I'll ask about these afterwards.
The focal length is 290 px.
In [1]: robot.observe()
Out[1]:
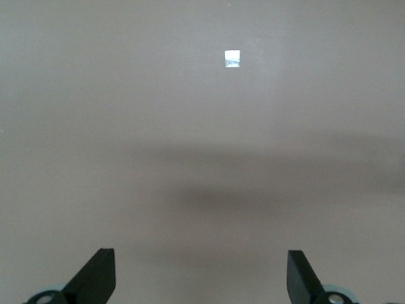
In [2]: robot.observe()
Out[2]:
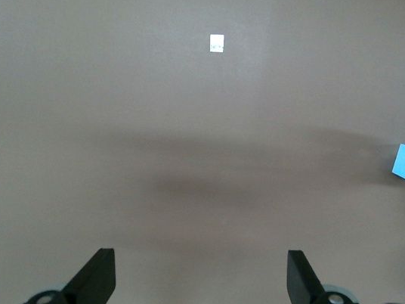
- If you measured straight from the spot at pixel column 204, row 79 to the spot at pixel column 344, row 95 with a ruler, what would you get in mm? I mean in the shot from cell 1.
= 258
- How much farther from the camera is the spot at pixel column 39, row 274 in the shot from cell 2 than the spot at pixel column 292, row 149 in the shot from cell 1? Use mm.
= 99
